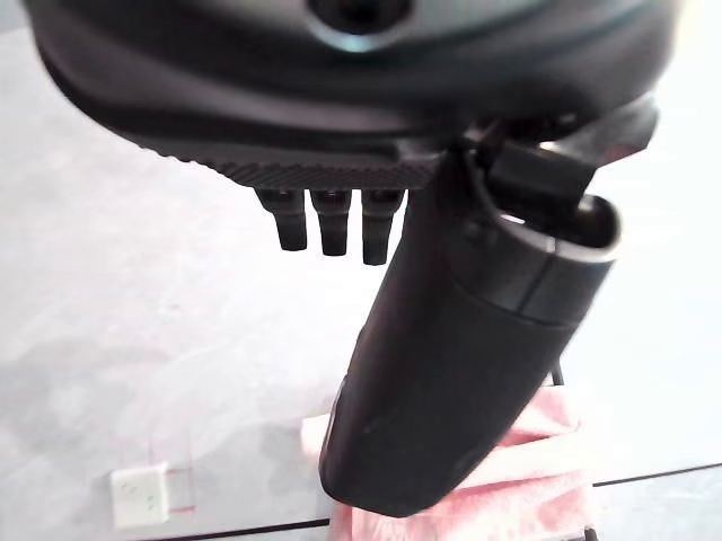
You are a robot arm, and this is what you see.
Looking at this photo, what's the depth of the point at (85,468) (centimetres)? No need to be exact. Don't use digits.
fifty-five centimetres

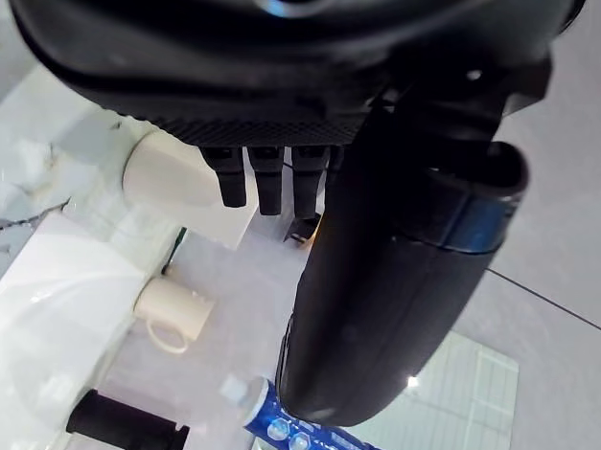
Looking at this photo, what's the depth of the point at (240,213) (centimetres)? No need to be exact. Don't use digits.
twenty-six centimetres

